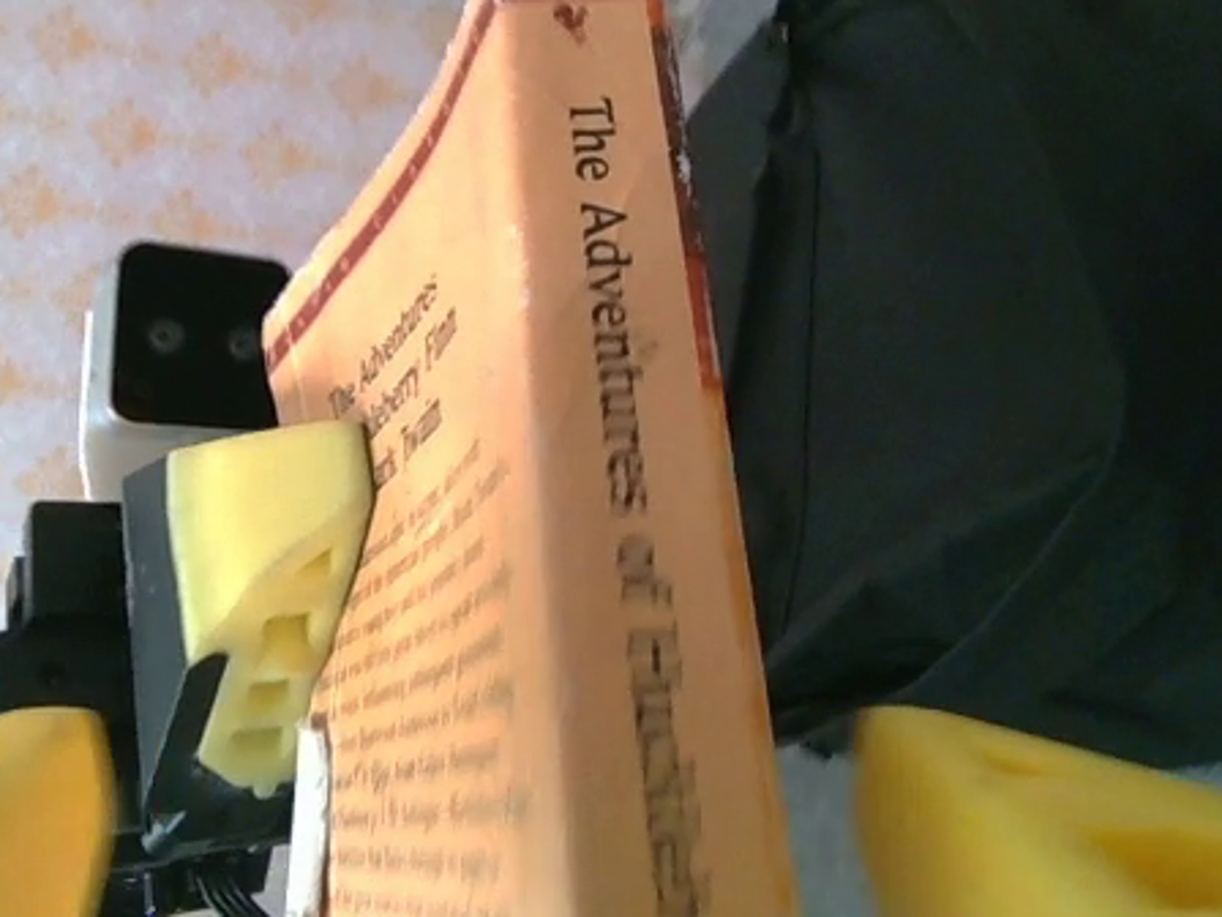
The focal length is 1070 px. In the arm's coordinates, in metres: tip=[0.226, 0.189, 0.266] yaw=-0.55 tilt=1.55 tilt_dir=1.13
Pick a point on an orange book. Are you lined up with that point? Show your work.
Orange book: at (555, 809)
Spot straight below the gripper: (520, 763)
Error right in the image ≈ 0.003 m
Error up in the image ≈ -0.006 m
Image right, in the arm's axes = (cos(yaw), sin(yaw)) = (cos(-0.55), sin(-0.55)) = (0.853, -0.523)
Image up, in the arm's axes = (-sin(yaw), cos(yaw)) = (0.523, 0.853)
Move = error right × image right + error up × image up = 0.003 × (0.853, -0.523) + (-0.006) × (0.523, 0.853) = (-0.001, -0.007) m
New position = tip + move = (0.226, 0.189) + (-0.001, -0.007) = (0.225, 0.182) m
Distance to move = √((-0.001)² + (-0.007)²) = 0.007 m
Lined up (within 0.02 m)? 0.007 < 0.02, so yes
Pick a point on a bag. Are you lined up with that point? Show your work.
Bag: at (1016, 208)
Spot straight below the gripper: (520, 763)
Error right in the image ≈ -0.028 m, after correcting for the viewing angle (in raw pixels, the point is right of the landing spot)
Error up in the image ≈ 0.250 m
Image right, in the arm's axes = (cos(yaw), sin(yaw)) = (cos(-0.55), sin(-0.55)) = (0.853, -0.523)
Image up, in the arm's axes = (-sin(yaw), cos(yaw)) = (0.523, 0.853)
Move = error right × image right + error up × image up = -0.028 × (0.853, -0.523) + 0.250 × (0.523, 0.853) = (0.107, 0.228) m
New position = tip + move = (0.226, 0.189) + (0.107, 0.228) = (0.333, 0.417) m
Distance to move = √(0.107² + 0.228²) = 0.252 m
Lined up (within 0.02 m)? 0.252 ≥ 0.02, so no
